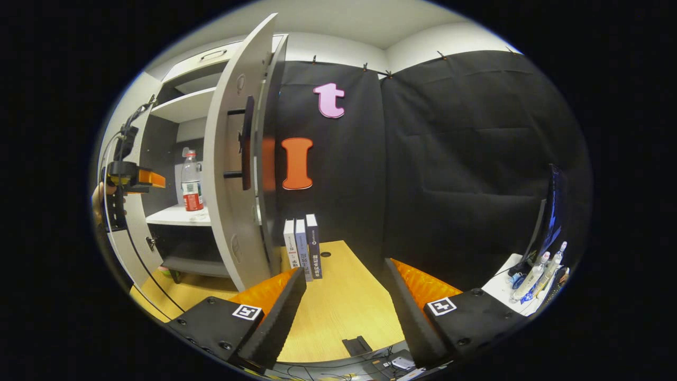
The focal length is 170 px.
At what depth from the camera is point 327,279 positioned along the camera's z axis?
590 mm

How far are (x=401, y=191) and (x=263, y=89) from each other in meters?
0.87

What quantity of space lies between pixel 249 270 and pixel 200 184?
0.28 metres

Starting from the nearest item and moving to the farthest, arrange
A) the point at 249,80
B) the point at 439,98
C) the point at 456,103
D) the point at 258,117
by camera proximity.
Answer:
1. the point at 249,80
2. the point at 258,117
3. the point at 456,103
4. the point at 439,98

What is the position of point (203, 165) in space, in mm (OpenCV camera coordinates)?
(-147, -36, 135)

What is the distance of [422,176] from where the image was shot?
80.8 centimetres

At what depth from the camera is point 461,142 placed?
1.984 ft

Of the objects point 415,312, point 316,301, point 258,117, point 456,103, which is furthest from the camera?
point 456,103

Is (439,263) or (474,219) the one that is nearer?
(474,219)

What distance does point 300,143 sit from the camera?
0.82 m

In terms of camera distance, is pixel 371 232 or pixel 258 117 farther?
pixel 371 232

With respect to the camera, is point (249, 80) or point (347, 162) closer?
point (249, 80)

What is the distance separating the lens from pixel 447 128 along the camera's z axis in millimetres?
651

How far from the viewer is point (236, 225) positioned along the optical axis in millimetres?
207

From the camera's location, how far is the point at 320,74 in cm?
79.2

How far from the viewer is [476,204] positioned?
1.884 ft

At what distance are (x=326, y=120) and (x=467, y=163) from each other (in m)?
0.78

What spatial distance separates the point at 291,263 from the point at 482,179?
887 mm

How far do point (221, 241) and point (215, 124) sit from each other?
15.2 centimetres

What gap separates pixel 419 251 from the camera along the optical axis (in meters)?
0.83

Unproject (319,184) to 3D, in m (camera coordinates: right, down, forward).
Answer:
(-0.107, -0.061, 0.898)

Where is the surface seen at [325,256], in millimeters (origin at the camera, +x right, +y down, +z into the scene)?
(-70, 350, 786)

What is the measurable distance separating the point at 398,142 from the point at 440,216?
0.54 metres
